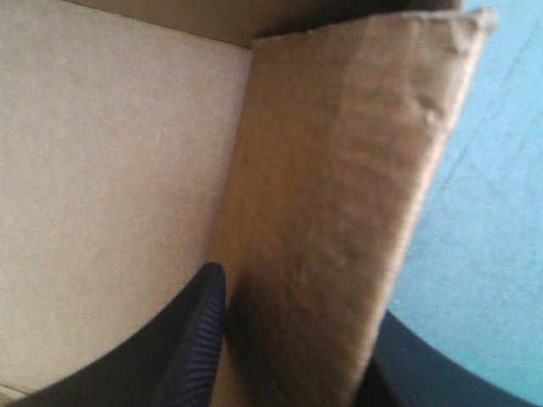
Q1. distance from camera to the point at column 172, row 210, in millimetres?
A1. 171 mm.

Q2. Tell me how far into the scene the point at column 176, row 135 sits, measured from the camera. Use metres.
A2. 0.167 m, roughly.

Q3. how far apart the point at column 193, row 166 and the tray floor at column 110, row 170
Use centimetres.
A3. It comes to 3.4 cm.

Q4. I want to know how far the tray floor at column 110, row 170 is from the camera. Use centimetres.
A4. Maybe 17.1 cm.

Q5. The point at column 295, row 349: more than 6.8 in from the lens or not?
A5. No.

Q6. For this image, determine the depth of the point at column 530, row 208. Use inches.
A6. It's roughly 6.7 in from the lens.

